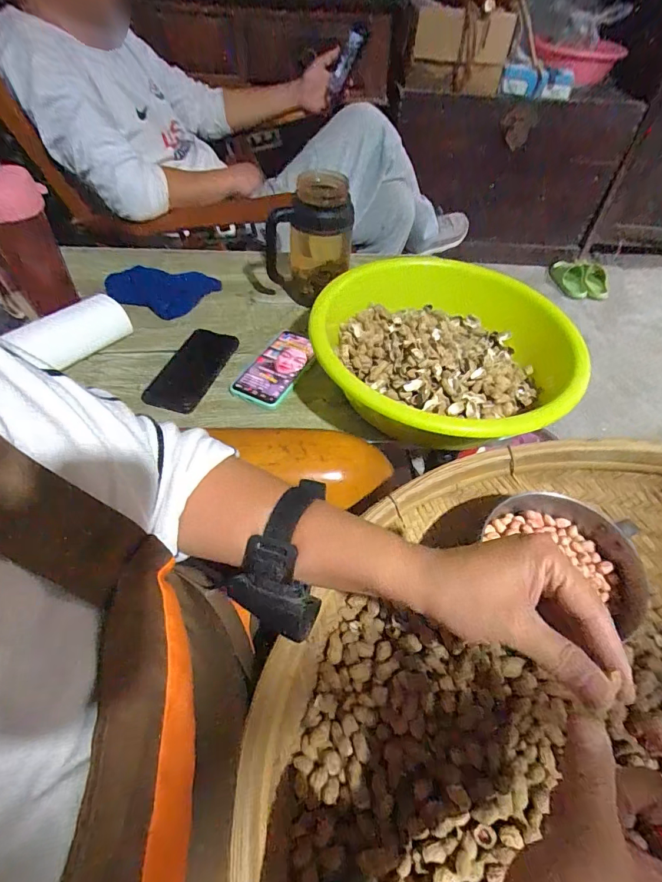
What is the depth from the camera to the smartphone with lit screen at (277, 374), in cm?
61.6
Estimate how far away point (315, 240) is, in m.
0.643
